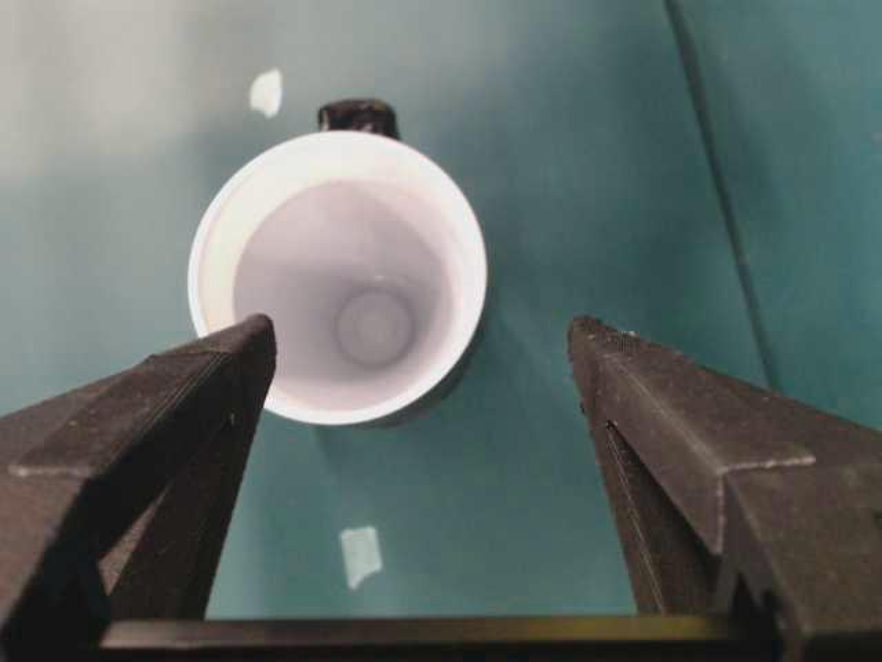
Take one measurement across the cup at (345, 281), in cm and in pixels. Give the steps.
True span ≈ 8.1 cm
Opposite edges: (244, 165), (437, 385)
Span in pixels = √((437 − 244)² + (385 − 165)²) = 293 px
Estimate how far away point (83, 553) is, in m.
0.080
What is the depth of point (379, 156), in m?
0.248
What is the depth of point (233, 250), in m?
0.249
